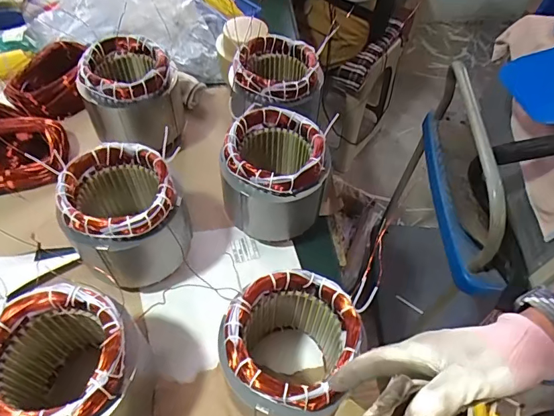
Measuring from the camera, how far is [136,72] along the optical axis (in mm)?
755

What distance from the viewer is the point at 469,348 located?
32.9 centimetres

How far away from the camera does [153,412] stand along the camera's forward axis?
0.522 m

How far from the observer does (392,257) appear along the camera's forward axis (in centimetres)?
136.3

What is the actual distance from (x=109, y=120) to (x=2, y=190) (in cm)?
22.4

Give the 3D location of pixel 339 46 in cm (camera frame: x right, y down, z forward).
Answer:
(22.0, -57.0, 148.6)

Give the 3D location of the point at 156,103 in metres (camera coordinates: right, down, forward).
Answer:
(-0.197, -0.170, 0.687)

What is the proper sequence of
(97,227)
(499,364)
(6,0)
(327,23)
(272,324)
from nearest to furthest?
(499,364) < (97,227) < (272,324) < (6,0) < (327,23)

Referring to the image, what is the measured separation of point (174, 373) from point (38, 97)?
58.5 centimetres

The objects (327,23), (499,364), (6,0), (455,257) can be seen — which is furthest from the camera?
(327,23)

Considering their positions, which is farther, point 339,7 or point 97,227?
point 339,7

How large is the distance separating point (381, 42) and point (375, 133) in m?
0.532

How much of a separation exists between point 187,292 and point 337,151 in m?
1.330

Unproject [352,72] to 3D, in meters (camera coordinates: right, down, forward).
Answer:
(0.270, -0.488, 1.513)

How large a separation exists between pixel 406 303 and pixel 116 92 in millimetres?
1046

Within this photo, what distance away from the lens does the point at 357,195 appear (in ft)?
5.005

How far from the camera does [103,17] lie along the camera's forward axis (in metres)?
0.903

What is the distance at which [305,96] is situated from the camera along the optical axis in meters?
0.683

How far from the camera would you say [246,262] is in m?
0.652

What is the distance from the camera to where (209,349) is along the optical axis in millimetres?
576

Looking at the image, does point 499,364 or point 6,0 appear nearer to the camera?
point 499,364

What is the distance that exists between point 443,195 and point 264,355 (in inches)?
21.63

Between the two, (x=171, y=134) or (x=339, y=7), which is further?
(x=339, y=7)
